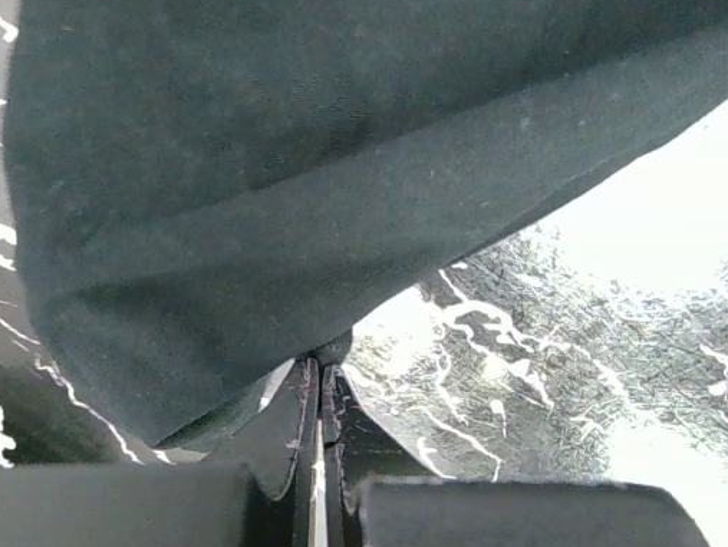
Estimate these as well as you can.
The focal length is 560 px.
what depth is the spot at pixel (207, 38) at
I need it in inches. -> It's roughly 7.6 inches from the lens.
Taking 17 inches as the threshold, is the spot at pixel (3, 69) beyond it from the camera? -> no
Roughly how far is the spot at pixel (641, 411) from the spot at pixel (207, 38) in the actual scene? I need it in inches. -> Best guess: 9.0 inches.
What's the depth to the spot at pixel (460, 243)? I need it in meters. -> Somewhere near 0.215 meters.
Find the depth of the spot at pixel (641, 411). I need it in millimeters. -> The depth is 244 millimeters.
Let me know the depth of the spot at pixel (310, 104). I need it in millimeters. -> The depth is 200 millimeters.
